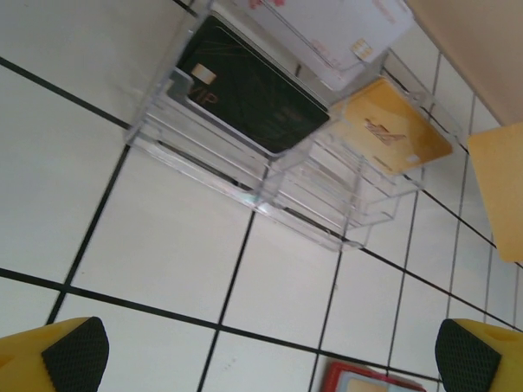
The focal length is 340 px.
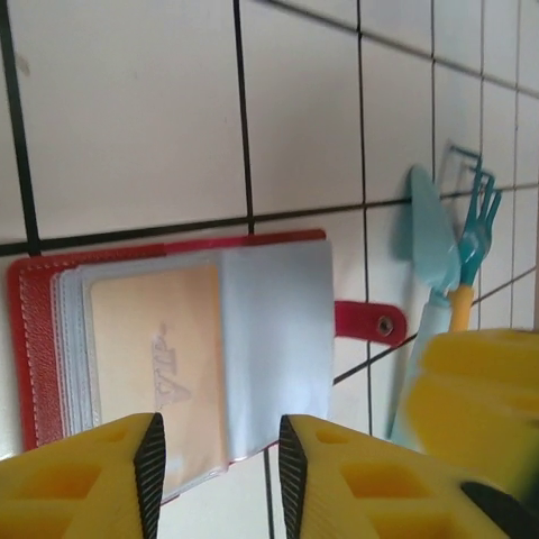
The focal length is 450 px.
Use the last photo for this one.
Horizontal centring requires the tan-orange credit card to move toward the right.
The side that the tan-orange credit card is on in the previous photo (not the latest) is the right.
